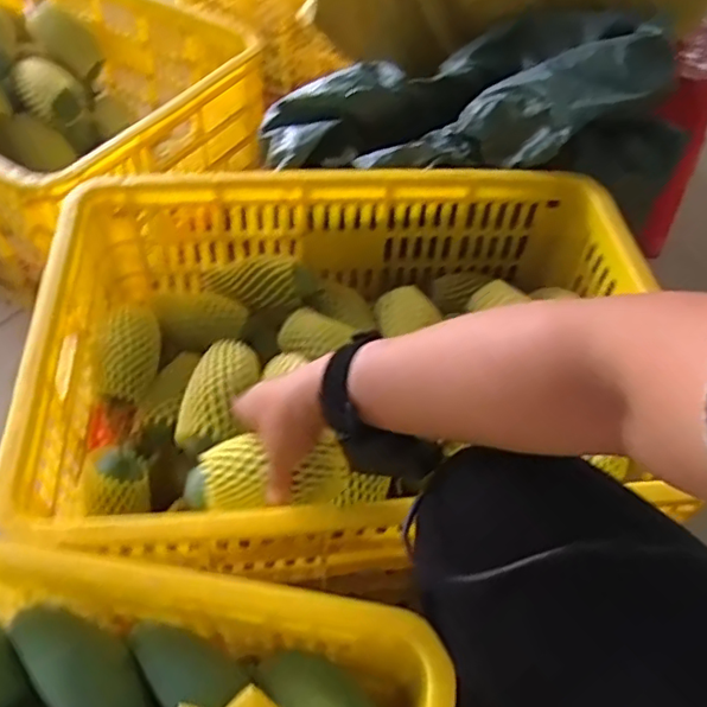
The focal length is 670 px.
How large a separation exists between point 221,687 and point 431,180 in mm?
570

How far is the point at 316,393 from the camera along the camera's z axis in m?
0.46

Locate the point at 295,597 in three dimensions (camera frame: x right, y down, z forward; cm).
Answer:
(-4.0, 17.1, 47.3)

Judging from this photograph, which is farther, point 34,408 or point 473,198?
point 473,198

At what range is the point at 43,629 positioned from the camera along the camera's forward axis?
0.51 meters

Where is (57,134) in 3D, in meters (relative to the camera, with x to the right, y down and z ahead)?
(-0.480, -0.355, 1.086)

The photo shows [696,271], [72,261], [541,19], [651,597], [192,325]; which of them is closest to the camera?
[651,597]

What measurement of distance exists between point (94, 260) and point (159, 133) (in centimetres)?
21.0

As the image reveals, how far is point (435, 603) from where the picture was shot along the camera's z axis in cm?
43.2

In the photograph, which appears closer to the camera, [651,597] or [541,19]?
[651,597]

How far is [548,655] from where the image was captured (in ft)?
1.36

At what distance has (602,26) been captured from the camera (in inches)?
33.56

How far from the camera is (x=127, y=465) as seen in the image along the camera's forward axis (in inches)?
24.76

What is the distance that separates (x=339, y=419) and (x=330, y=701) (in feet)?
0.69

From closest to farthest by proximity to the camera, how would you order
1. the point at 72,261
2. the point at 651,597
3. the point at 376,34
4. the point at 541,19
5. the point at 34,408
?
the point at 651,597
the point at 34,408
the point at 72,261
the point at 541,19
the point at 376,34

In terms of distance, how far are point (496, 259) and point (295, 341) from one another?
12.12 inches

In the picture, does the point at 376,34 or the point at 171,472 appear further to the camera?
the point at 376,34

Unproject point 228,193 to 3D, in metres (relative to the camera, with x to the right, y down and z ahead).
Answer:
(-0.146, -0.186, 0.780)

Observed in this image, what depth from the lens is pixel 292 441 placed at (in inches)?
19.61

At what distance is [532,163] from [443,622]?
23.28 inches

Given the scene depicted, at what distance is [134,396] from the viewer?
0.70 meters

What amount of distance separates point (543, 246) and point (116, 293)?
55.3cm

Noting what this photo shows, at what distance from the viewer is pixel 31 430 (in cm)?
55.8
